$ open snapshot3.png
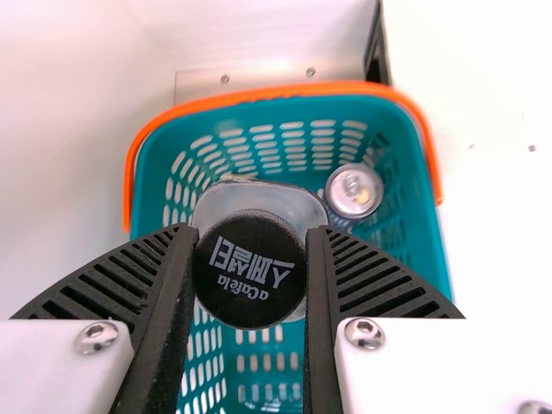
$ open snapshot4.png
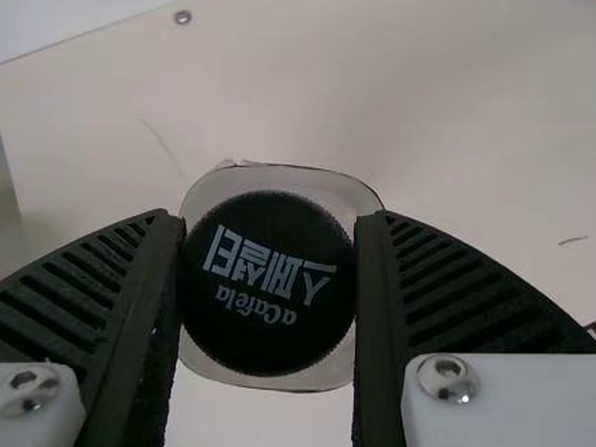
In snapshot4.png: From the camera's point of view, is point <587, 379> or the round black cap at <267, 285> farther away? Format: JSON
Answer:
{"answer": "round black cap at <267, 285>"}
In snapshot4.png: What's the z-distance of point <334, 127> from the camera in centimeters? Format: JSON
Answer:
{"answer_cm": 41.3}
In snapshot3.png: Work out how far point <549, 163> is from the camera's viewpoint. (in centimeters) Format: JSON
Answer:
{"answer_cm": 32.8}
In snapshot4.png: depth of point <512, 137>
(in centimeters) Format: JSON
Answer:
{"answer_cm": 40.5}
